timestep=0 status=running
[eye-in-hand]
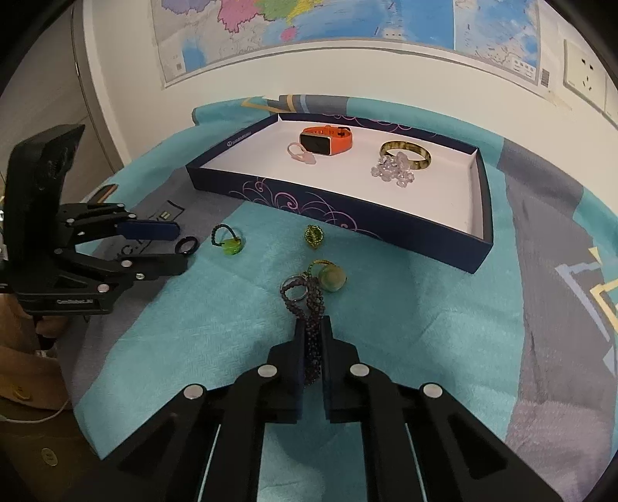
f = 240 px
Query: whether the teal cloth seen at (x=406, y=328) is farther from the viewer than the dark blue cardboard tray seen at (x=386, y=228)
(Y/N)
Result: N
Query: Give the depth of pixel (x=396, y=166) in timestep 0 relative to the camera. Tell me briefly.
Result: About 20.3 centimeters.
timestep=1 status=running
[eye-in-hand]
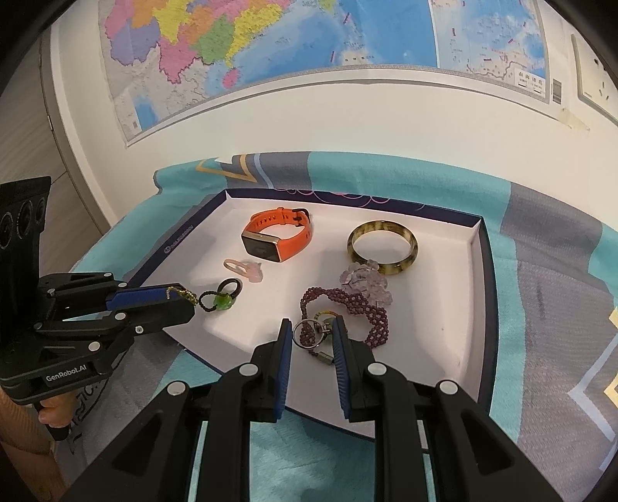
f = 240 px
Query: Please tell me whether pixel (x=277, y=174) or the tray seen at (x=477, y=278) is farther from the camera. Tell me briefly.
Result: Pixel (x=277, y=174), by depth.
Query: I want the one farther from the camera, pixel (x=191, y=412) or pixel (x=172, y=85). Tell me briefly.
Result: Pixel (x=172, y=85), I'd say.
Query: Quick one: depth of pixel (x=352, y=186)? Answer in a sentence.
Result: I'd estimate 27.8 centimeters.
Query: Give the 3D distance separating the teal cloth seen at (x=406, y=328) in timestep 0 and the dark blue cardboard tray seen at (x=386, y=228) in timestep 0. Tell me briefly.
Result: Best guess: 6.9 centimeters.
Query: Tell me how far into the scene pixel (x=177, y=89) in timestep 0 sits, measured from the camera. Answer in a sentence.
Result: The camera is 47.2 centimeters from pixel (x=177, y=89) in timestep 0.
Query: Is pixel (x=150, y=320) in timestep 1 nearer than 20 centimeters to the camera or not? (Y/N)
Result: Y
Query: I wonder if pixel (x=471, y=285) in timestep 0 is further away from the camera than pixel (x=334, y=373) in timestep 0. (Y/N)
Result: Y
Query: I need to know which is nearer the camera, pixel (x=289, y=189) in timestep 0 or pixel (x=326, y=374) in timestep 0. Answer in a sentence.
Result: Pixel (x=326, y=374) in timestep 0 sits closer.
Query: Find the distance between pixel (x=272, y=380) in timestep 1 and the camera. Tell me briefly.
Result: 7.6 centimeters.
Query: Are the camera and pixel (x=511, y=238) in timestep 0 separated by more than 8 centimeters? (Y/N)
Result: Y
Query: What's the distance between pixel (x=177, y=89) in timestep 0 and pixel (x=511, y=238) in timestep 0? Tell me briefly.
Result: Approximately 82.9 centimeters.
